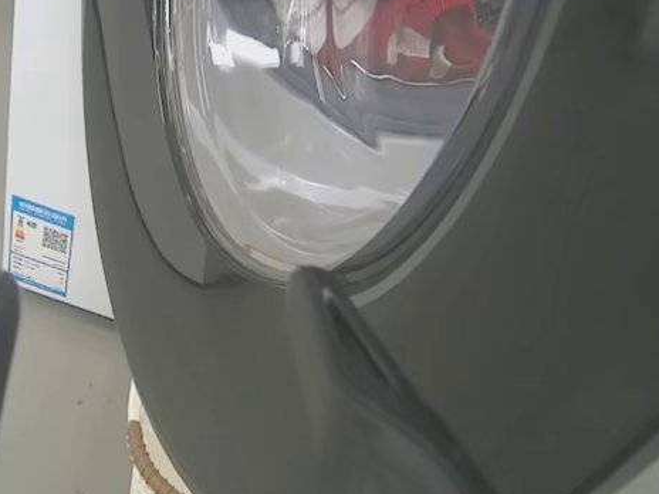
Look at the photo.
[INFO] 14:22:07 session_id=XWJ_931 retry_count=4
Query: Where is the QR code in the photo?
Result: It is on the blue and white label stuck to the white surface at the left.
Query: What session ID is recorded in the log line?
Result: XWJ_931
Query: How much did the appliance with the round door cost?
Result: The photo doesn't show its price, so I can't tell.
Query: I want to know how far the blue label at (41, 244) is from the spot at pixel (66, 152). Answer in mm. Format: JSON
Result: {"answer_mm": 119}
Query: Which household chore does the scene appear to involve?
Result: Doing laundry
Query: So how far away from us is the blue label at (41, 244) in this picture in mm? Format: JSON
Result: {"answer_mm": 640}
